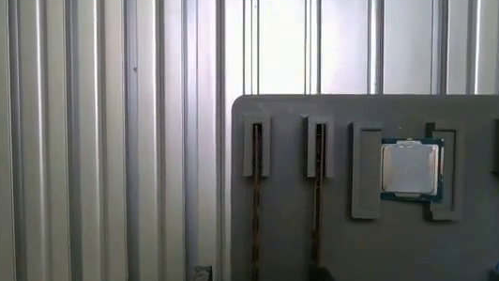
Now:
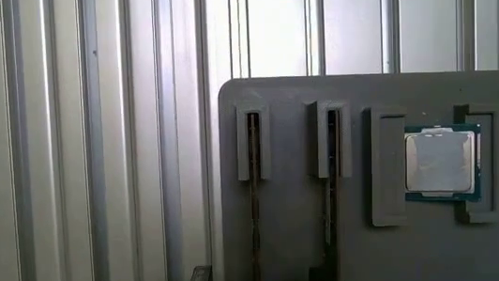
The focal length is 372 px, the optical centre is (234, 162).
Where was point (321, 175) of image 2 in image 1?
[309, 174]
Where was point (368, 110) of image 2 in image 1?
[351, 124]
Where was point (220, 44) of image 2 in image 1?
[235, 67]
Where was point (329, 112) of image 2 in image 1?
[317, 125]
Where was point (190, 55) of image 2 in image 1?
[210, 75]
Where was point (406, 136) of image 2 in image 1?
[383, 146]
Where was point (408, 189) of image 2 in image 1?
[383, 190]
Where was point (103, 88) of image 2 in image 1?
[141, 99]
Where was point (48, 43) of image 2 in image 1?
[99, 62]
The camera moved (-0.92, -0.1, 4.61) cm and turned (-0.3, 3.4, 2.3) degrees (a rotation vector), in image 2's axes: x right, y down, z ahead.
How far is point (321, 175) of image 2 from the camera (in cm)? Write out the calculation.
In image 1: (309, 174)
Lens distortion: small
Corrected for the turn = (309, 174) rotated by (0.3, -3.4, -2.3) degrees = (287, 169)
Parallax in x = 287 - 321 = -34 px
Pixels from centre = 287 - 234 = 53 px
Depth = (focal length * move right - pixels from centre * move ahead) / parallax = (372 * (-0.92) - 53 * 4.61) / (-34) = (-342.24 - 244.33) / (-34) = -586.57 / (-34) = 17.3 cm
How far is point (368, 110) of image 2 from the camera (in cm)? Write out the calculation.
In image 1: (351, 124)
Lens distortion: small
Corrected for the turn = (351, 124) rotated by (0.3, -3.4, -2.3) degrees = (326, 119)
Parallax in x = 326 - 368 = -42 px
Pixels from centre = 326 - 234 = 92 px
Depth = (focal length * move right - pixels from centre * move ahead) / parallax = (372 * (-0.92) - 92 * 4.61) / (-42) = (-342.24 - 424.12) / (-42) = -766.36 / (-42) = 18.2 cm
